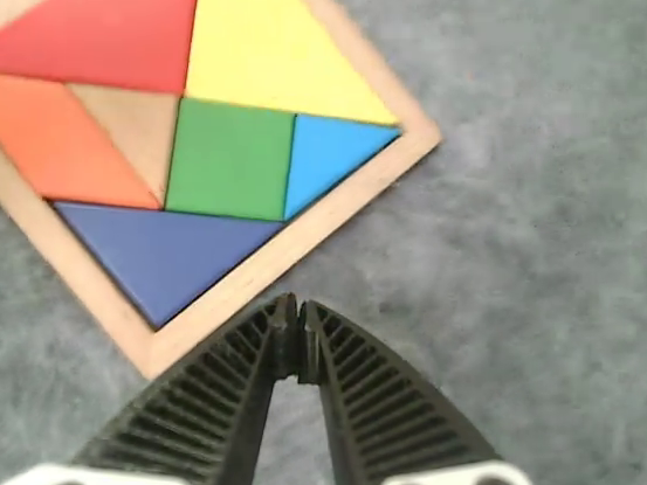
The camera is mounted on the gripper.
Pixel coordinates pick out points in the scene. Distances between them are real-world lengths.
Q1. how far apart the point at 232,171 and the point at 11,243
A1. About 7.1 centimetres

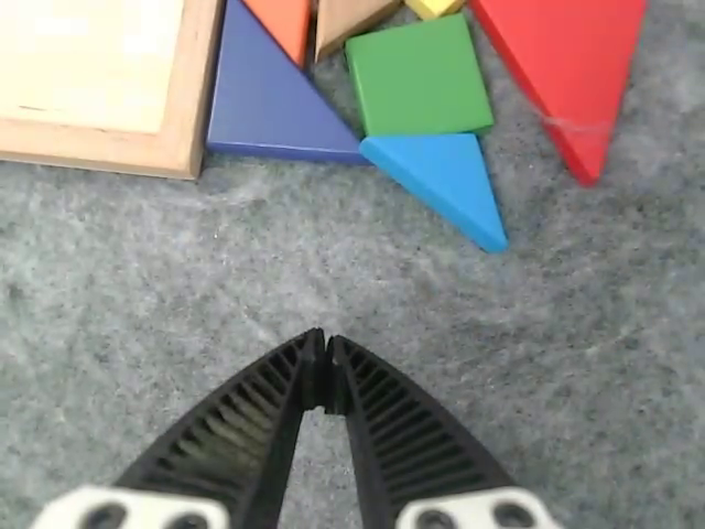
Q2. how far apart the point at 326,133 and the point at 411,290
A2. About 4.9 centimetres

